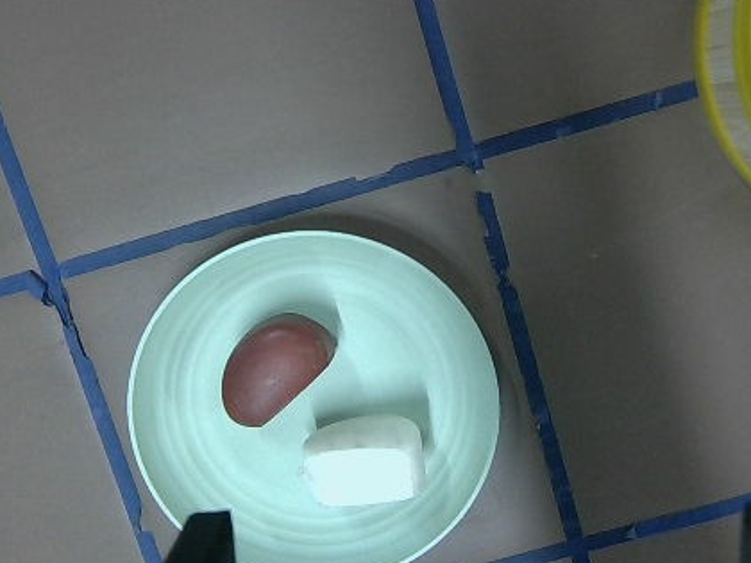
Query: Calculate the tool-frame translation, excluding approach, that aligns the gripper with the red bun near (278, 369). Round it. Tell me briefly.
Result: Shift 8cm to the left and 4cm down.
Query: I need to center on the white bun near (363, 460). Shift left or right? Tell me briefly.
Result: I'm going with left.
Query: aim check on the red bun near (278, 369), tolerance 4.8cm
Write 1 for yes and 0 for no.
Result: 0
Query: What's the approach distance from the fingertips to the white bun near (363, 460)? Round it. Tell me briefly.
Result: 26cm ahead.
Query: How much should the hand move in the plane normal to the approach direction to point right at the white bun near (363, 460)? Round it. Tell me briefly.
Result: It's 4cm to the left and 9cm down.
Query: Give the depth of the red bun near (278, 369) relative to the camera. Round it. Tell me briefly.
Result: It's roughly 43cm from the lens.
